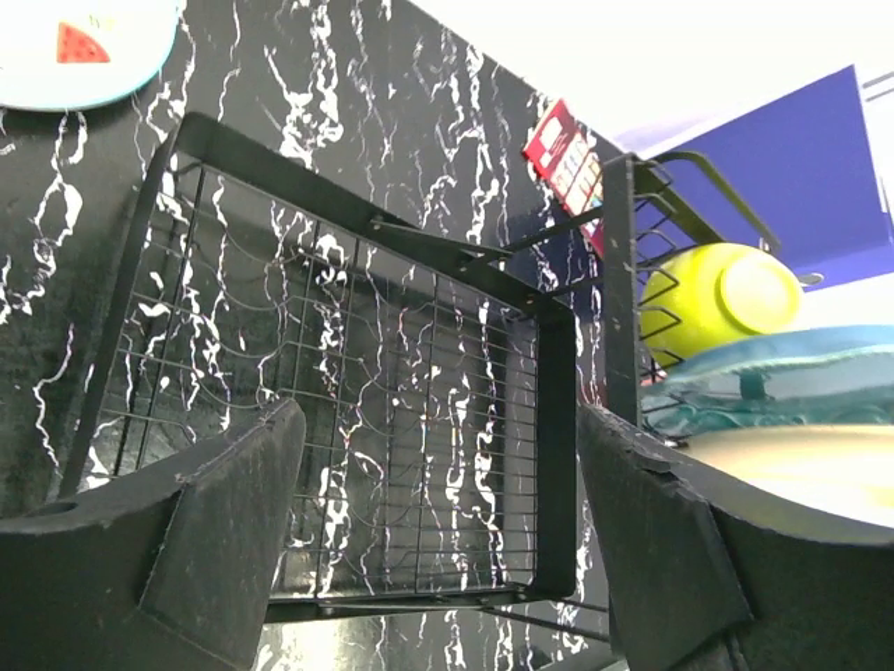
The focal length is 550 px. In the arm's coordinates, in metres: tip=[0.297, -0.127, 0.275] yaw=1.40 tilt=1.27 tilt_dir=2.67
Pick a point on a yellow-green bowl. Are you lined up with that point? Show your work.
Yellow-green bowl: at (731, 292)
Spot straight below the gripper: (151, 457)
Offset right in the image ≈ 0.248 m
Offset up in the image ≈ 0.103 m
Image right, in the arm's axes = (cos(yaw), sin(yaw)) = (cos(1.40), sin(1.40)) = (0.170, 0.985)
Image up, in the arm's axes = (-sin(yaw), cos(yaw)) = (-0.985, 0.170)
Move = offset right * image right + offset up * image up = 0.248 * (0.170, 0.985) + 0.103 * (-0.985, 0.170) = (-0.059, 0.262) m
New position = tip + move = (0.297, -0.127) + (-0.059, 0.262) = (0.238, 0.135) m
Distance to move = sqrt((-0.059)^2 + 0.262^2) = 0.269 m
Lined up (within 0.02 m)? 0.269 >= 0.02, so no
